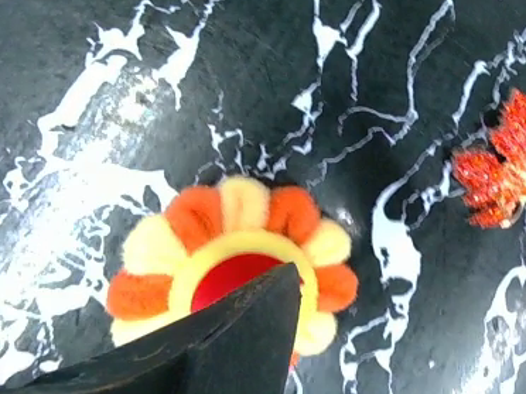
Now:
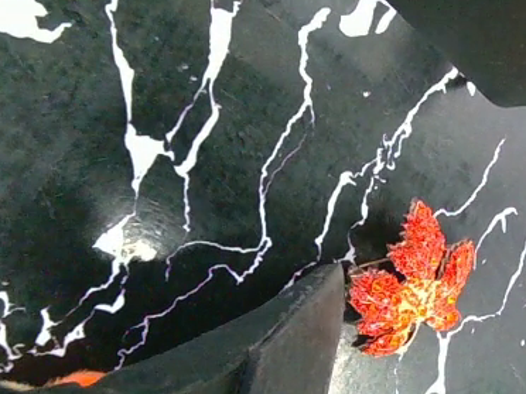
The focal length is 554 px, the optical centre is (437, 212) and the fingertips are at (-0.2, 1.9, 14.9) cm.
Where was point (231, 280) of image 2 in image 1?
[386, 141]
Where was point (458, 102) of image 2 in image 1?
out of view
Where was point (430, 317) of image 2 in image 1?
out of view
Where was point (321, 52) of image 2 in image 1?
out of view
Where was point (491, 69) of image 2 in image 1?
out of view
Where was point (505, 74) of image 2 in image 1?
out of view
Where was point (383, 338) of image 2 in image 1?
[488, 210]
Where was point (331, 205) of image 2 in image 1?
[467, 89]
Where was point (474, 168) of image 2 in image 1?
out of view
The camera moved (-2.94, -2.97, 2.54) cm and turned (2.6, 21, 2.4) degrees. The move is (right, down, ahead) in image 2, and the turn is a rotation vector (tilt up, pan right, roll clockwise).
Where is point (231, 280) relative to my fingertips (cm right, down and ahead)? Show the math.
In image 1: (386, 141)
Lens distortion: small
Corrected for the turn = (386, 141) rotated by (-2.6, -21, -2.4) degrees = (162, 167)
Shift in y = 167 - 280 = -113 px
Pixels from centre = 167 - 212 = -45 px
Depth = (focal length * move down - pixels from centre * move ahead) / shift = (554 * (-2.97) - (-45) * 2.54) / (-113) = (-1645.38 - (-114.3)) / (-113) = -1531.08 / (-113) = 13.5 cm
Right of the camera = (x - centre x) * depth / focal length = (231 - 437) * 13.5 / 554 = -5.0 cm
Down from the camera = (y - centre y) * depth / focal length = (280 - 212) * 13.5 / 554 = 1.7 cm
Offset = (right, down, depth) - fingertips = (-5.0, 1.7, 13.5) - (-0.2, 1.9, 14.9) = (-4.8, -0.2, -1.4) cm
Between the fingers? maybe
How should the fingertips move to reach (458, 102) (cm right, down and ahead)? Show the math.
In image 1: out of view, so can't triangulate
Estimated depth ≈ 17.7 cm
Right of the camera = (x - centre x) * depth / focal length = (458 - 437) * 17.7 / 554 = 0.7 cm
Down from the camera = (y - centre y) * depth / focal length = (102 - 212) * 17.7 / 554 = -3.5 cm
Offset = (right, down, depth) - fingertips = (0.7, -3.5, 17.7) - (-0.2, 1.9, 14.9) = (0.9, -5.4, 2.8) cm
Between the fingers? no
